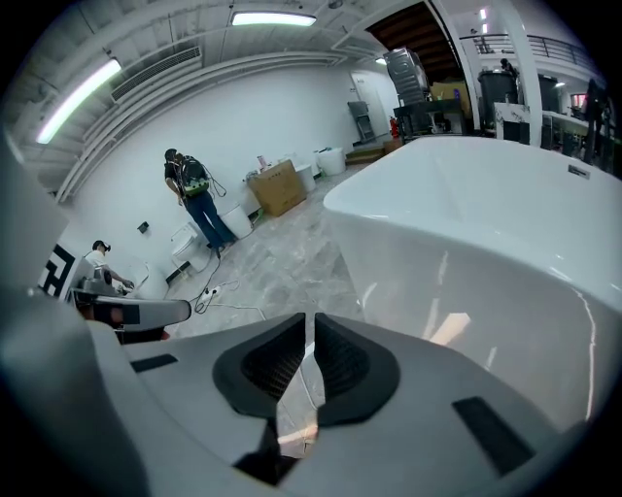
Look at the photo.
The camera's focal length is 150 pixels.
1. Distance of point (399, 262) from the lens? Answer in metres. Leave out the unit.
0.20
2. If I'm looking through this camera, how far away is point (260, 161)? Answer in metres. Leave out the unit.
2.07
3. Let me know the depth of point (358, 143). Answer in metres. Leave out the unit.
3.24
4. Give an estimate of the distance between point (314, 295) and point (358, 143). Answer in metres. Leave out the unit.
3.92
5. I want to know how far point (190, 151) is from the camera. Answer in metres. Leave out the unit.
1.66
